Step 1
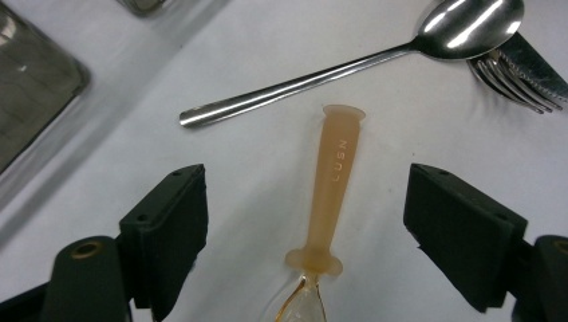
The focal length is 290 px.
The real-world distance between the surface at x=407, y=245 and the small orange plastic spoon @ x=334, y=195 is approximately 48 mm.
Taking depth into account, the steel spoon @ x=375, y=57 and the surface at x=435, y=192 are 101 mm apart.
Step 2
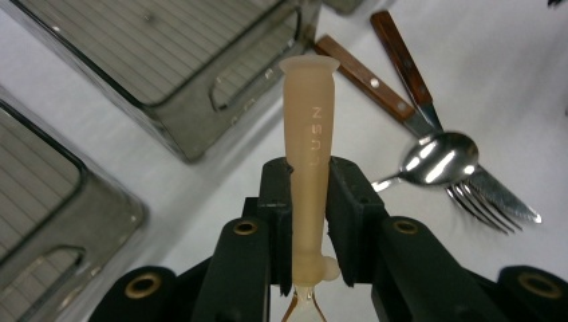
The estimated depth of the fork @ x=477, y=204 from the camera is 197 mm.
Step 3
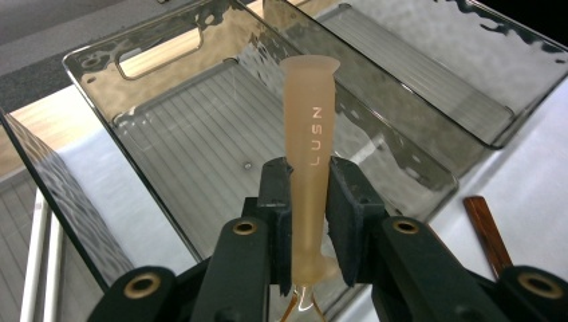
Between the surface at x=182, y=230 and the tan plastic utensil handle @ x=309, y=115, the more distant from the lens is the surface at x=182, y=230.
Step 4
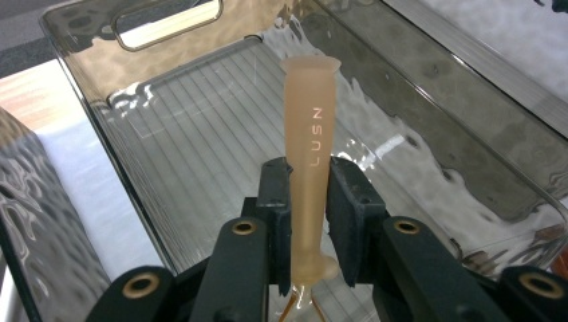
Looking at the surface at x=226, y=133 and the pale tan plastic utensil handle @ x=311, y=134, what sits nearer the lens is the pale tan plastic utensil handle @ x=311, y=134.
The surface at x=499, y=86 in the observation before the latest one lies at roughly 310 mm from the camera.
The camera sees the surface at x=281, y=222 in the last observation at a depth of 73 mm.
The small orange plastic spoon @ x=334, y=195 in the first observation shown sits 137 mm from the camera.
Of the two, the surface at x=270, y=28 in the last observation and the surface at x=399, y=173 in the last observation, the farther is the surface at x=270, y=28 in the last observation.
